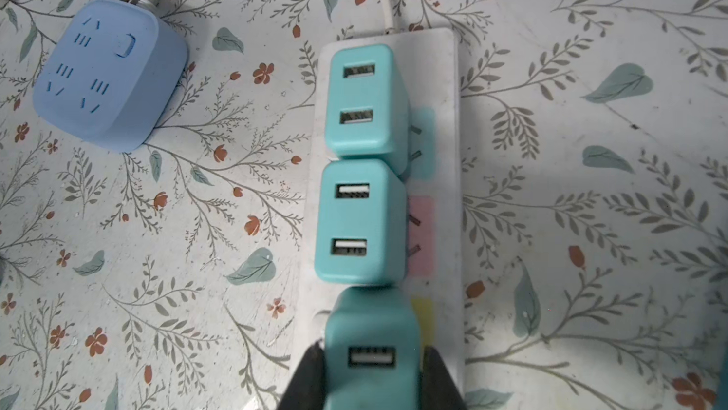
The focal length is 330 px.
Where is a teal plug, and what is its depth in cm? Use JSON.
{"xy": [371, 404], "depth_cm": 8.2}
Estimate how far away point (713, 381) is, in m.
0.136
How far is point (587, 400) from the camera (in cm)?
14.5
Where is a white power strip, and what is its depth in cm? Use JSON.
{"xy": [445, 96], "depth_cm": 16.2}
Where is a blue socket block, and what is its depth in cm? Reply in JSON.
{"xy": [110, 71], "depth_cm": 22.9}
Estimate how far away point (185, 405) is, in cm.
19.1
